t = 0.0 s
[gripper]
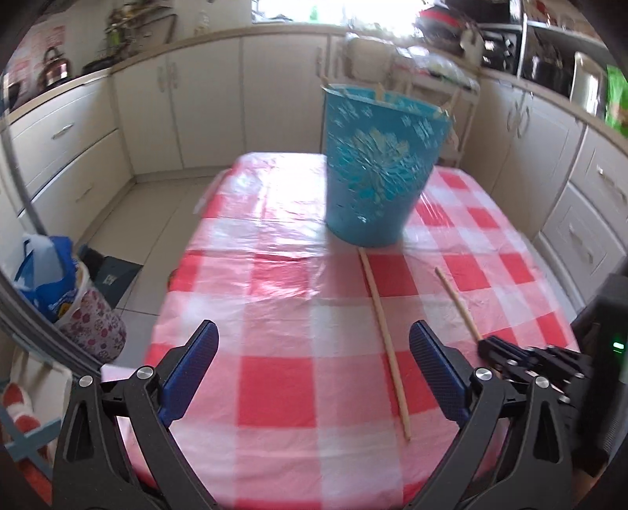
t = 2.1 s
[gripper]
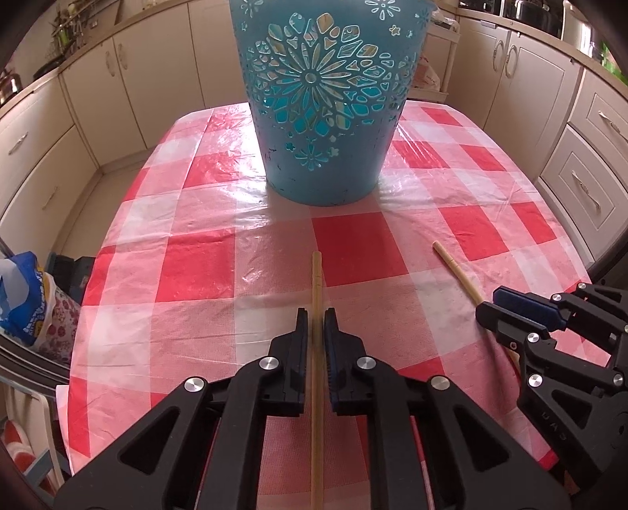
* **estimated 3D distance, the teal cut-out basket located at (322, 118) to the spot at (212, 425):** 14.9 cm
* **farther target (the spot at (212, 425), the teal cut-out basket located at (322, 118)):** the teal cut-out basket located at (322, 118)
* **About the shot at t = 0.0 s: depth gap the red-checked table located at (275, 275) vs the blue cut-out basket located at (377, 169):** 3.7 cm
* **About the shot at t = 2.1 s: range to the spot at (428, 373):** 11.0 cm
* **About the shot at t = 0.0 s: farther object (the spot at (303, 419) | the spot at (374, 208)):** the spot at (374, 208)
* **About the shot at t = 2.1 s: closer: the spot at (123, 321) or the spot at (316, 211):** the spot at (123, 321)
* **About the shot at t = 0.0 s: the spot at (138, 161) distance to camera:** 104.7 cm
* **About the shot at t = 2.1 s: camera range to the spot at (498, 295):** 12.5 cm
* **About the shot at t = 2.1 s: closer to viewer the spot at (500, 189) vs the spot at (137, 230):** the spot at (137, 230)
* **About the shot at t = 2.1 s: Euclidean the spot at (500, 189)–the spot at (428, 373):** 22.7 cm
